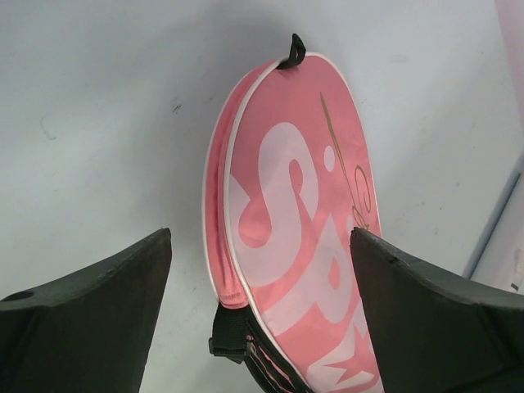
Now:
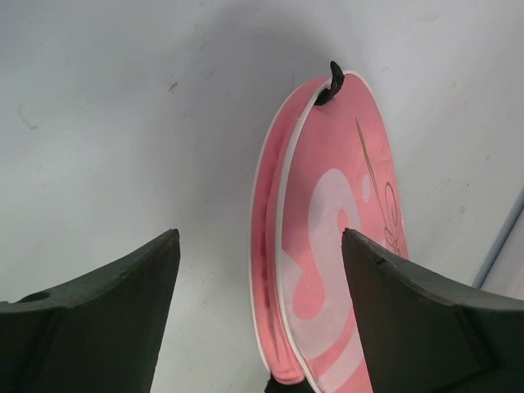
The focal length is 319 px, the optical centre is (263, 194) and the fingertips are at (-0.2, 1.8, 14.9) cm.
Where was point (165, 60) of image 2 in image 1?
[172, 84]
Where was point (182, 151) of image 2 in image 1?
[181, 165]
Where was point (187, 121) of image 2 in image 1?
[187, 138]
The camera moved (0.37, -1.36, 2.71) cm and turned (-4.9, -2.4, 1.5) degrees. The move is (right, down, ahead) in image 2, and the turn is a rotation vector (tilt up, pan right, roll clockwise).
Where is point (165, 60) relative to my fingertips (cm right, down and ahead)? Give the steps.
Match in image 1: (172, 84)
Lens distortion: small
Corrected for the turn = (172, 84) rotated by (4.9, 2.4, -1.5) degrees = (180, 56)
Disparity in x = 180 − 165 = 15 px
Pixels from centre = 180 − 263 = -83 px
Depth = (focal length × move right − pixels from centre × move ahead) / disparity = (319 × 0.37 − (-83) × 2.71) / 15 = (118.03 − (-224.93)) / 15 = 342.96 / 15 = 22.9 cm
Right of the camera = (x − centre x) × depth / focal length = (165 − 263) × 22.9 / 319 = -7.0 cm
Down from the camera = (y − centre y) × depth / focal length = (60 − 194) × 22.9 / 319 = -9.6 cm
Offset = (right, down, depth) − fingertips = (-7.0, -9.6, 22.9) − (-0.2, 1.8, 14.9) = (-6.8, -11.4, 8.0) cm
Would the fingertips close on that exact spot? no
